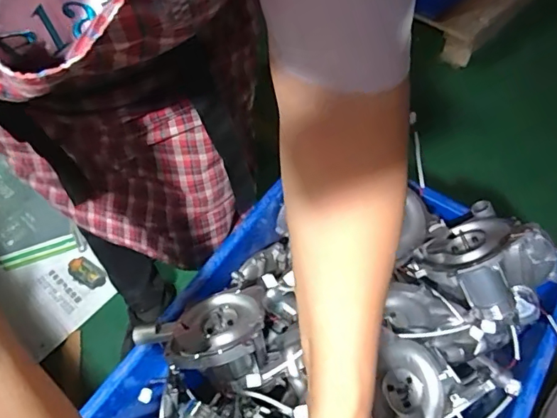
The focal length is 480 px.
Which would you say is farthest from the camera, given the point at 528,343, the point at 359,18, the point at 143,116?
the point at 528,343

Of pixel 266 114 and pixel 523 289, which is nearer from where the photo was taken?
pixel 523 289

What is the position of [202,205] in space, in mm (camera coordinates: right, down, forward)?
(-104, -5, 653)

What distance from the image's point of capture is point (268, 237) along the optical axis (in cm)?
73.2

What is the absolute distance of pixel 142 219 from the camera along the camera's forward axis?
0.673 metres

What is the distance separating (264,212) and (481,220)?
297 millimetres

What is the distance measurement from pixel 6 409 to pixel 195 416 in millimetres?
340

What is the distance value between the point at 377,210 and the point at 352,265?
0.132ft

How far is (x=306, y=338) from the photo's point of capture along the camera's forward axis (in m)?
0.329

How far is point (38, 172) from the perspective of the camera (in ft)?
2.101

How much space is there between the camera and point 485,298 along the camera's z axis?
55.7cm

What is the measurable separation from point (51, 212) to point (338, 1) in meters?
1.130

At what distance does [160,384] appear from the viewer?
616 millimetres

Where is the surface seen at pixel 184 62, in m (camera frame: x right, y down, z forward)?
(-0.091, -0.141, 0.464)

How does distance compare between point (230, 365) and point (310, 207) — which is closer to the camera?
point (310, 207)

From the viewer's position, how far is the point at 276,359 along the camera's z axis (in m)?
0.655

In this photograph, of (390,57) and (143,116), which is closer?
(390,57)

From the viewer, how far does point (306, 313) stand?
1.068ft

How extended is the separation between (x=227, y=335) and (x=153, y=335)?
0.092 m

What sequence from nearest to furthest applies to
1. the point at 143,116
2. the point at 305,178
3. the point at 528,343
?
the point at 305,178 → the point at 143,116 → the point at 528,343

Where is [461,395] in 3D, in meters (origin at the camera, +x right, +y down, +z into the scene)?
(0.209, 0.213, 0.547)

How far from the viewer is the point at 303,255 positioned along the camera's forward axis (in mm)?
319

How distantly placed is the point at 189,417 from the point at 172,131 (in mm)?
332
